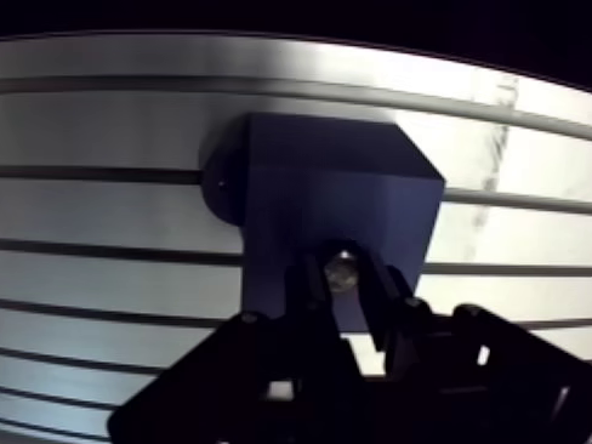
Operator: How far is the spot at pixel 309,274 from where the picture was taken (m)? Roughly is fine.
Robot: approximately 0.16 m
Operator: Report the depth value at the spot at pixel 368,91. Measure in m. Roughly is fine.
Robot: approximately 0.23 m
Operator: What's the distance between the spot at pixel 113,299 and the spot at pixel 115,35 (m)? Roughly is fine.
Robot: approximately 0.16 m
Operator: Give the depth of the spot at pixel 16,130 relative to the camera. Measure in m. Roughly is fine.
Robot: approximately 0.21 m
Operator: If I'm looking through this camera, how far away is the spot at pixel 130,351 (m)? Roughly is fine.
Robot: approximately 0.30 m
